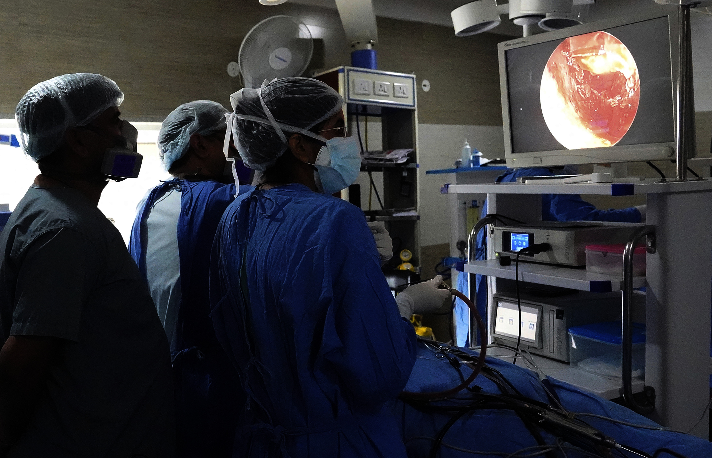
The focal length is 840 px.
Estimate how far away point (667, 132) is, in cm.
241.5
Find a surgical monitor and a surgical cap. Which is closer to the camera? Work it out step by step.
Surgical monitor: at (592, 92), depth: about 262.4 cm
Surgical cap: at (283, 110), depth: about 200.5 cm
Depths: 200.5 < 262.4
Answer: surgical cap
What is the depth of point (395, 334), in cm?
182.9
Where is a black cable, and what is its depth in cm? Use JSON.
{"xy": [516, 282], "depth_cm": 276.2}
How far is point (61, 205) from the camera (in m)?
1.912
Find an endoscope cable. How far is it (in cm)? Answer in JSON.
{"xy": [474, 369], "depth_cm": 226.8}
